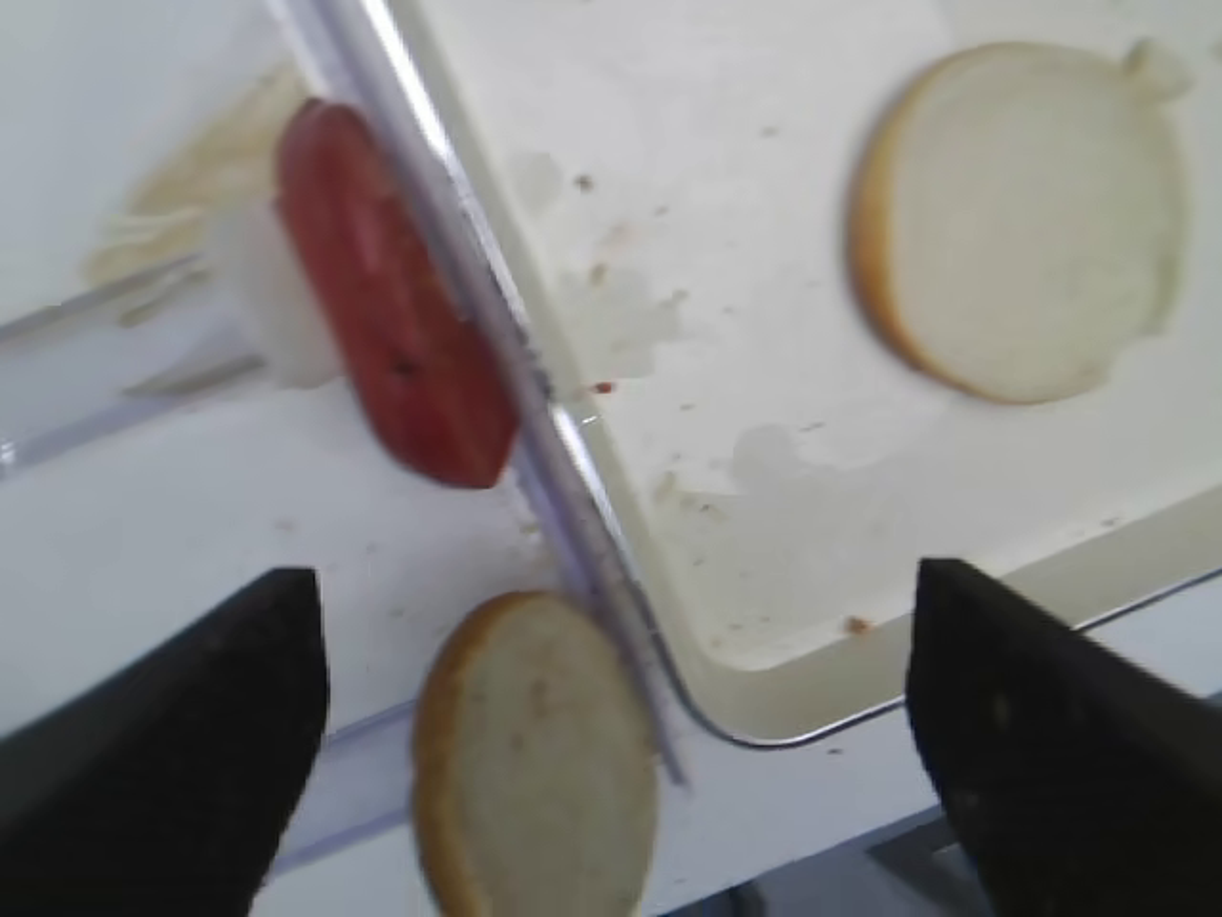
Which of the tomato slice and the tray @ column 631, row 167 is at the front, depth-wise? -> The tomato slice.
Could you tell me whether the tomato slice would fit into a gap 0.5 in wide? True or false? -> False.
How long is the tomato slice please? -> 3.3 in.
What's the straight distance from the tomato slice @ column 422, row 363 over to the tray @ column 631, row 167? -> 3.4 in.
